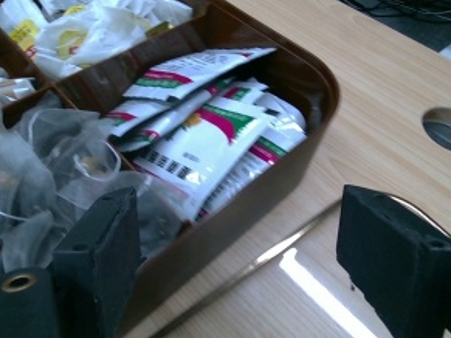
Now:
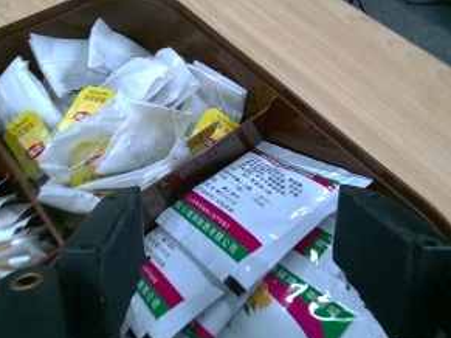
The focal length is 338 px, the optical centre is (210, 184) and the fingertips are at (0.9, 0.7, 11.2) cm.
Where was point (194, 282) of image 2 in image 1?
[145, 111]
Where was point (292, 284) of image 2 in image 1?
[217, 111]
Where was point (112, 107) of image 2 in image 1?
[89, 10]
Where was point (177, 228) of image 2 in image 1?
[138, 92]
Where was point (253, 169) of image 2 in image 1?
[195, 56]
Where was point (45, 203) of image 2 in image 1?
[39, 65]
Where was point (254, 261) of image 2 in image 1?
[187, 89]
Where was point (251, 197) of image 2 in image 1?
[191, 67]
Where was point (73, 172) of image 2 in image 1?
[60, 50]
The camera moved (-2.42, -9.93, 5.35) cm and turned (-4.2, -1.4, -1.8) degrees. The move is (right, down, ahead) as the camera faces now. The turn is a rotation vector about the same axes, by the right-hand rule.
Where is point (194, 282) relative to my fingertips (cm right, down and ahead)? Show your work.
In image 1: (145, 111)
Lens distortion: small
Without the rotation = (145, 111) rotated by (4.2, 1.4, 1.8) degrees = (155, 83)
Disparity in y = 83 - 282 = -199 px
Pixels from centre = 83 - 184 = -101 px
Depth = (focal length · move down - pixels from centre · move ahead) / disparity = (338 · (-9.93) - (-101) · 5.35) / (-199) = (-3356.34 - (-540.35)) / (-199) = -2815.99 / (-199) = 14.2 cm
Right of the camera = (x - centre x) · depth / focal length = (194 - 210) · 14.2 / 338 = -0.7 cm
Down from the camera = (y - centre y) · depth / focal length = (282 - 184) · 14.2 / 338 = 4.1 cm
From the fingertips = (right, down, depth) - fingertips = (-0.7, 4.1, 14.2) - (0.9, 0.7, 11.2) = (-1.6, 3.4, 3.0) cm
Between the fingers? no
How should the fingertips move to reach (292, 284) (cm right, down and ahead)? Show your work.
In image 1: (217, 111)
Lens distortion: small
Without the rotation = (217, 111) rotated by (4.2, 1.4, 1.8) degrees = (228, 85)
Disparity in y = 85 - 284 = -199 px
Pixels from centre = 85 - 184 = -99 px
Depth = (focal length · move down - pixels from centre · move ahead) / disparity = (338 · (-9.93) - (-99) · 5.35) / (-199) = (-3356.34 - (-529.65)) / (-199) = -2826.69 / (-199) = 14.2 cm
Right of the camera = (x - centre x) · depth / focal length = (292 - 210) · 14.2 / 338 = 3.4 cm
Down from the camera = (y - centre y) · depth / focal length = (284 - 184) · 14.2 / 338 = 4.2 cm
From the fingertips = (right, down, depth) - fingertips = (3.4, 4.2, 14.2) - (0.9, 0.7, 11.2) = (2.5, 3.5, 3.0) cm
Between the fingers? no
